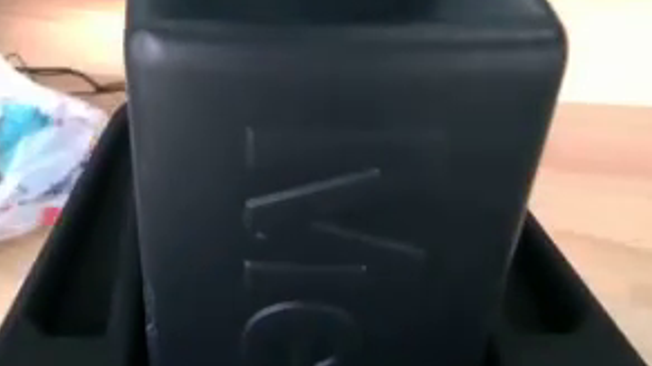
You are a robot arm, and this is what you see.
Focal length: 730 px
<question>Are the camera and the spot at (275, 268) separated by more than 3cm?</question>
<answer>yes</answer>
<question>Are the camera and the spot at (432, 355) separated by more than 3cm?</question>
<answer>yes</answer>
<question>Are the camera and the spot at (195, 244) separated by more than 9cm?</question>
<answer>no</answer>
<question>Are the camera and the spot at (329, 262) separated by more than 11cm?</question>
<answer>no</answer>
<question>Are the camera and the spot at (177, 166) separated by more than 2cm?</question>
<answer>yes</answer>
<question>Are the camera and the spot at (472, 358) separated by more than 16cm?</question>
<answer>no</answer>
